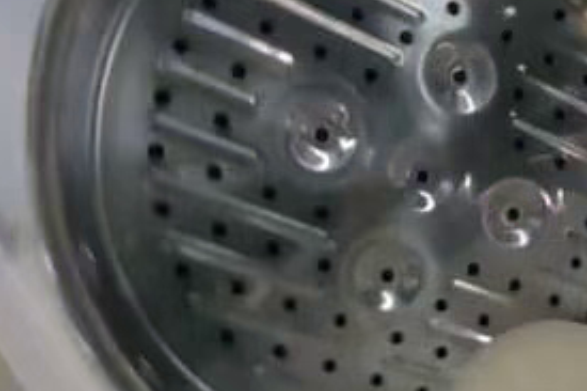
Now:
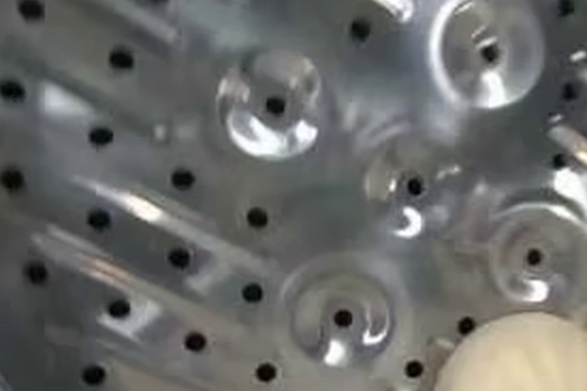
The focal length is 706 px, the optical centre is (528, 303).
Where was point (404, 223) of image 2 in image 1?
[420, 202]
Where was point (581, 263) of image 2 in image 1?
[547, 214]
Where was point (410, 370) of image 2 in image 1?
[439, 306]
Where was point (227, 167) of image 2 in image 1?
[296, 181]
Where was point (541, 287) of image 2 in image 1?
[522, 235]
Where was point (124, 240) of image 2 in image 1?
[237, 240]
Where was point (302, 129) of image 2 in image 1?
[341, 148]
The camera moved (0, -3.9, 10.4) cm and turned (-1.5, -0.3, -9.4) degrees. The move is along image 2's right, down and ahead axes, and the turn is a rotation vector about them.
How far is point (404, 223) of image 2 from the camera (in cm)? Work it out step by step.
In image 1: (420, 202)
Lens distortion: small
Corrected for the turn = (420, 202) rotated by (1.5, 0.3, 9.4) degrees = (443, 167)
Shift in y = 167 - 223 = -56 px
Pixels from centre = 167 - 303 = -136 px
Depth = (focal length × move down - pixels from centre × move ahead) / shift = (706 × (-3.9) - (-136) × 10.4) / (-56) = (-2753.4 - (-1414.4)) / (-56) = -1339 / (-56) = 23.9 cm
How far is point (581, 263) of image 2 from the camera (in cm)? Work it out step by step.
In image 1: (547, 214)
Lens distortion: small
Corrected for the turn = (547, 214) rotated by (1.5, 0.3, 9.4) degrees = (567, 200)
Shift in y = 200 - 263 = -63 px
Pixels from centre = 200 - 303 = -103 px
Depth = (focal length × move down - pixels from centre × move ahead) / shift = (706 × (-3.9) - (-103) × 10.4) / (-63) = (-2753.4 - (-1071.2)) / (-63) = -1682.2 / (-63) = 26.7 cm
